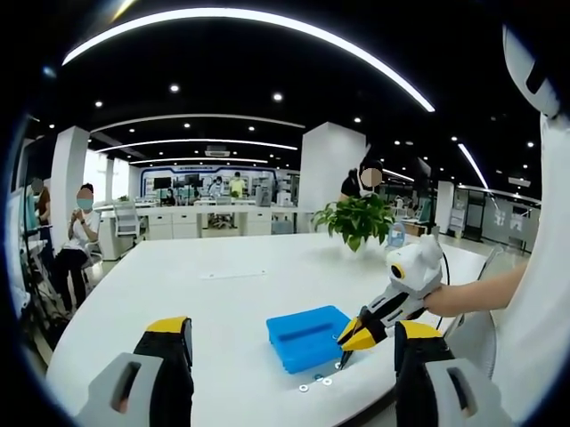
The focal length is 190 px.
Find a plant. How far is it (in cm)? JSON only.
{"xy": [359, 218], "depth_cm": 76.9}
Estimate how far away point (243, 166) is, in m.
5.539
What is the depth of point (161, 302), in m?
0.407
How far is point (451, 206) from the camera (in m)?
4.731
